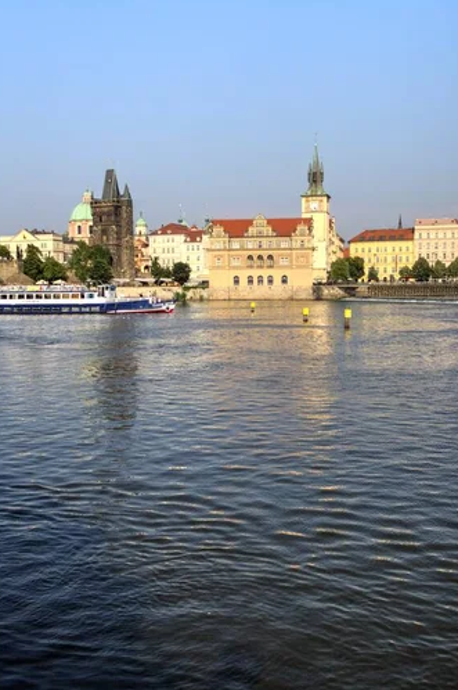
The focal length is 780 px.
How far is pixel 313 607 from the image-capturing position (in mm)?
9173

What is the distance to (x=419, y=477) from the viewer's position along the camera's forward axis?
15.1 metres

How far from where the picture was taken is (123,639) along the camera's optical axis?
8400mm

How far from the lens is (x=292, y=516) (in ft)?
41.4

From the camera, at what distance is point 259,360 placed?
39253 millimetres

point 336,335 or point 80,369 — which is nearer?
point 80,369

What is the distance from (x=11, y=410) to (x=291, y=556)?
15.4m

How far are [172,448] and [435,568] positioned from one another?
28.6 ft

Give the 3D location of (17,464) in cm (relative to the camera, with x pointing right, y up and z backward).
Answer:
(-447, -253, -1646)

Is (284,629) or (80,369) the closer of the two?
(284,629)

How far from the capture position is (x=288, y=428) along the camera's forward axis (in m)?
20.4

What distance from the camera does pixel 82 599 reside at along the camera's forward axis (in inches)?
371

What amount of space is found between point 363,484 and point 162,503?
3831mm

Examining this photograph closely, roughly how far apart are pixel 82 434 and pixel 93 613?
11.1 meters

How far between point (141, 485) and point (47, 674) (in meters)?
6.95

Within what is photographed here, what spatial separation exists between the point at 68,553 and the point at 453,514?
615 centimetres

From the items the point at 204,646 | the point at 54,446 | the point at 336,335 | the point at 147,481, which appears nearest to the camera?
the point at 204,646

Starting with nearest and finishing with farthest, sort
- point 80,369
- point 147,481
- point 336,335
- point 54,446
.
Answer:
point 147,481
point 54,446
point 80,369
point 336,335

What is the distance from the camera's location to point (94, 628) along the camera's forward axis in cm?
866

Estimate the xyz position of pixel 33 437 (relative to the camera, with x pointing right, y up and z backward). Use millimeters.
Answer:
(-4903, -2315, -19566)

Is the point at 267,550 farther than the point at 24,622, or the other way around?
the point at 267,550

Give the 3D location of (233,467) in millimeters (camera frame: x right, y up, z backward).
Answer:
(86, -2516, -15962)

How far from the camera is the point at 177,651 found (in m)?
8.11
